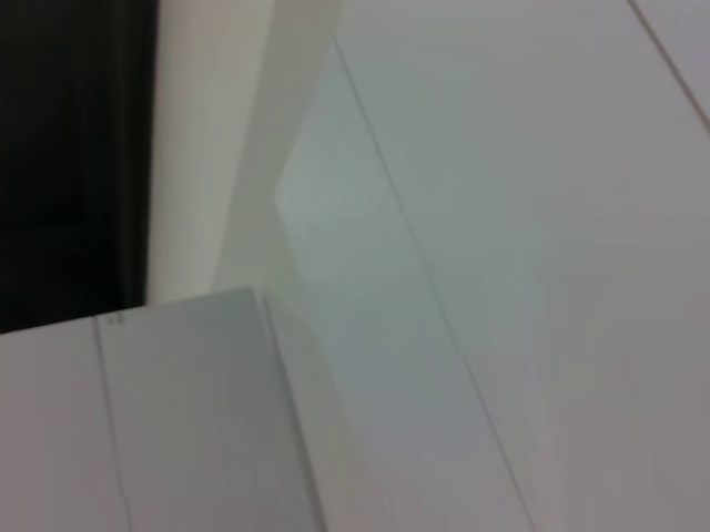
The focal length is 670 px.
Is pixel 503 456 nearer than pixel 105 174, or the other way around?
pixel 503 456

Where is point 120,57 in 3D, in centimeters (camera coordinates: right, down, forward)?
(-86.5, -75.7, 242.0)

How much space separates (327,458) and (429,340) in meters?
0.601

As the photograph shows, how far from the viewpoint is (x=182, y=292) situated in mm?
2548

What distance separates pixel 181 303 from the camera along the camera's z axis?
157.0 cm

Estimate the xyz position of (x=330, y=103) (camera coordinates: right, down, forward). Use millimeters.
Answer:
(-47, -238, 967)

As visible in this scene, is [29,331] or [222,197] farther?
[222,197]

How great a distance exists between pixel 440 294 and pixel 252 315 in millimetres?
875

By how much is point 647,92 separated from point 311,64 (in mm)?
726

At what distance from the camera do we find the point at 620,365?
0.552 meters

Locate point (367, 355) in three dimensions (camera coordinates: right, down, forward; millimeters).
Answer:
(8, 127, 980)

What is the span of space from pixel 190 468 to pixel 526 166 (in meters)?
1.077

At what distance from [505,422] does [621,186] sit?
298 millimetres

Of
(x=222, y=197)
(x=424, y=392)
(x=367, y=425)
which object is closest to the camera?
(x=424, y=392)

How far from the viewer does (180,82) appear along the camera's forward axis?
81.37 inches

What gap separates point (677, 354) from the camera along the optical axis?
502 mm

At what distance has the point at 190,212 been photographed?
219.9 centimetres

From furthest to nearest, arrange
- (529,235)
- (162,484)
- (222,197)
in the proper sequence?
(222,197)
(162,484)
(529,235)

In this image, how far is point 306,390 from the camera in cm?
138.4

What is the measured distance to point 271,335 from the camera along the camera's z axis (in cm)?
155.1

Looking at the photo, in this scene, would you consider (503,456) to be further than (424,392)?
No

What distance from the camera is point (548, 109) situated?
577mm

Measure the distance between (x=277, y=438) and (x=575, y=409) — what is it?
0.968 m
